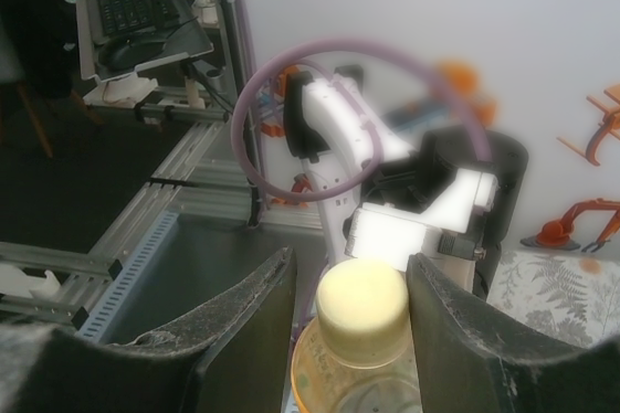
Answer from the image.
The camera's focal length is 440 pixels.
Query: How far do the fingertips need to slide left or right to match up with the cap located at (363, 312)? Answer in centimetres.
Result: right by 0.4 cm
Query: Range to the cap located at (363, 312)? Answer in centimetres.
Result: 13.0 cm
